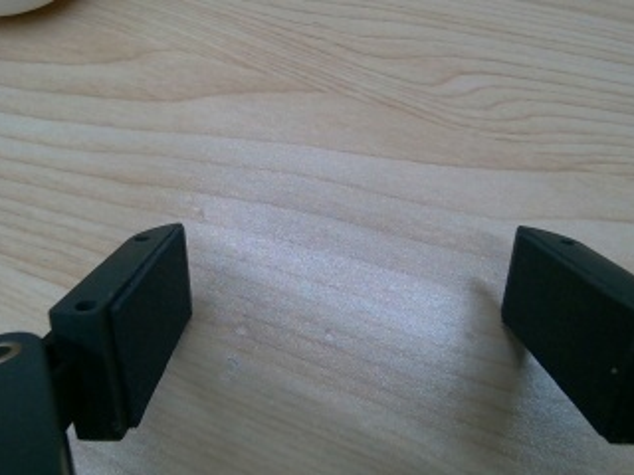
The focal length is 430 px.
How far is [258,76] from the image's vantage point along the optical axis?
0.447ft

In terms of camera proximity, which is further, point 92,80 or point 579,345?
point 92,80

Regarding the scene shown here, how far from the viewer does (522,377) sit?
3.75 inches

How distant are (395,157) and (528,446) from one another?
77mm

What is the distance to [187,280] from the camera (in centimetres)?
9.4

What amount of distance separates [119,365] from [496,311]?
8.1cm

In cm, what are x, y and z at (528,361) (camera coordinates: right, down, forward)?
(4.7, 2.8, 9.7)

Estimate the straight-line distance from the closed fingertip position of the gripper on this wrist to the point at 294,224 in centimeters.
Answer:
1.7

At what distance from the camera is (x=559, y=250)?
0.076 meters

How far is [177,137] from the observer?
0.409 ft

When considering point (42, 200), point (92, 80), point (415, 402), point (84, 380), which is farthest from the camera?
point (92, 80)

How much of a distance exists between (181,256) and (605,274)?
7.5 centimetres

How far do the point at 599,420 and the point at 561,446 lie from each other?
0.028 metres

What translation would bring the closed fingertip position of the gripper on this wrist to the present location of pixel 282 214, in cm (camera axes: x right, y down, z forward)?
(-1.7, -1.2, 0.1)

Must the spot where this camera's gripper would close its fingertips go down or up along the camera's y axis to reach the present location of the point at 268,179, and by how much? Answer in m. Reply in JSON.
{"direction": "up", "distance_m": 0.022}

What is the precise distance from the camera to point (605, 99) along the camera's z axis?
134mm

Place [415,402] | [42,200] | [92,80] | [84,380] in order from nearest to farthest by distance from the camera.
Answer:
[84,380], [415,402], [42,200], [92,80]

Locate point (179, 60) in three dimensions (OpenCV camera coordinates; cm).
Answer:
(-4.5, -5.8, 13.9)

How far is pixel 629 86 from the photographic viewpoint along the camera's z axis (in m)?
0.137

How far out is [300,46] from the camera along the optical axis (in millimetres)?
142

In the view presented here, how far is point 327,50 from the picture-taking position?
14.2 centimetres

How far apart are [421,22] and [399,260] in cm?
9.2

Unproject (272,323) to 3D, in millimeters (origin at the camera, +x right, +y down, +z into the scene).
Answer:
(-10, 20, 100)

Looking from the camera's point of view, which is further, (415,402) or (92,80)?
(92,80)

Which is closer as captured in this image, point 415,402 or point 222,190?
point 415,402

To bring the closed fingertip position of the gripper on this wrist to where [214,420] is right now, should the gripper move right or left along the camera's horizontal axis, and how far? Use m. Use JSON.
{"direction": "left", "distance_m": 0.029}

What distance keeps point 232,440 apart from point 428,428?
0.041 m
